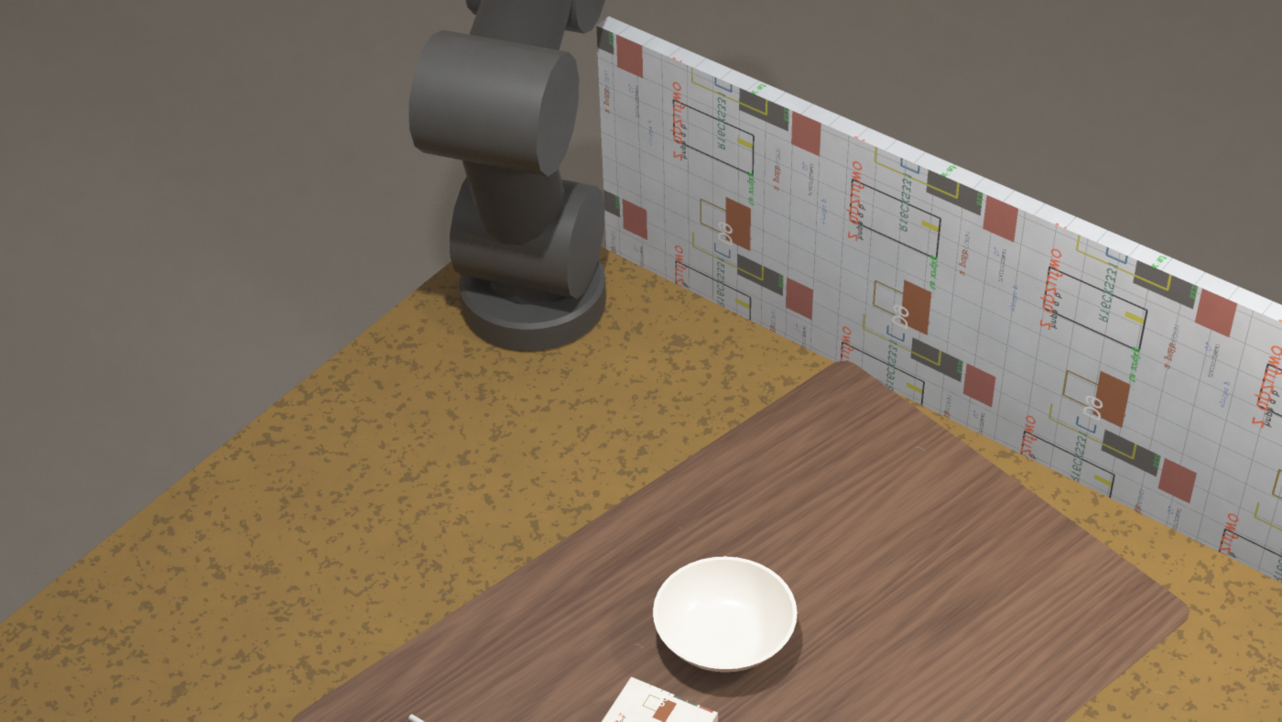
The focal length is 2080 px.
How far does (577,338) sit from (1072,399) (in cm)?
47.3

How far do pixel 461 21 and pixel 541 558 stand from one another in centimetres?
213.9

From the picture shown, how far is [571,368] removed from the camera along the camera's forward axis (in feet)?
6.31

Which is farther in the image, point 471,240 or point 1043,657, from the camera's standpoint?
point 471,240

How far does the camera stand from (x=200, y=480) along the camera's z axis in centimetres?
183.3

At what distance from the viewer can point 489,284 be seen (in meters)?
1.96

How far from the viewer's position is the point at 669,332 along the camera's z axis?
1957 millimetres

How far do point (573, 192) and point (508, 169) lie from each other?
128 mm

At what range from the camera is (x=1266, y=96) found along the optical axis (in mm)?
3524

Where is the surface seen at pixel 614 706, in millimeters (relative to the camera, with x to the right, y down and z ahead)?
(-20, 268, 1610)

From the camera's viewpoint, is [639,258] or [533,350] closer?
[533,350]

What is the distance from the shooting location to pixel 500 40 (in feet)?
5.77

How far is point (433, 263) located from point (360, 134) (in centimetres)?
36.5

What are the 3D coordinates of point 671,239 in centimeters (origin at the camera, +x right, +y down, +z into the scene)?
(3.3, -12.9, 221.5)

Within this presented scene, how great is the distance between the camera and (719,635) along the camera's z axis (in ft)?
5.54

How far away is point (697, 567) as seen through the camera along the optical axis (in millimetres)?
1710

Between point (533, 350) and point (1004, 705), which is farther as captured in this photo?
point (533, 350)

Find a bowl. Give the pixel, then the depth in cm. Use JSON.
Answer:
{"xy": [724, 613], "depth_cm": 170.6}
